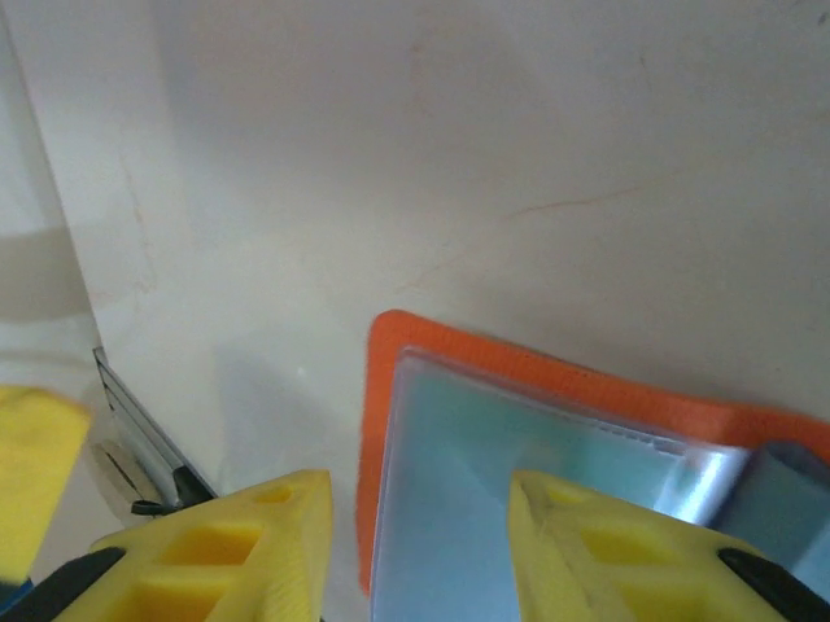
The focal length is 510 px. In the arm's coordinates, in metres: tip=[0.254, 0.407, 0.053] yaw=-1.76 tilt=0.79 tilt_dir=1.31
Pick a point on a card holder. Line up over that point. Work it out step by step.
Card holder: pixel (545, 369)
Where the gripper would land: (529, 414)
Offset right in the picture ~ 0.001 m
Offset up in the picture ~ 0.010 m
Picture right, in the arm's axes = (cos(yaw), sin(yaw)) = (cos(-1.76), sin(-1.76)) = (-0.188, -0.982)
Picture up, in the arm's axes = (-sin(yaw), cos(yaw)) = (0.982, -0.188)
Move = offset right * picture right + offset up * picture up = 0.001 * (-0.188, -0.982) + 0.010 * (0.982, -0.188) = (0.010, -0.003) m
New position = tip + move = (0.254, 0.407) + (0.010, -0.003) = (0.264, 0.404) m
Distance to move = sqrt(0.010**2 + (-0.003)**2) = 0.010 m
Lined up to begin with (within 0.02 m)? 0.010 < 0.02, so yes
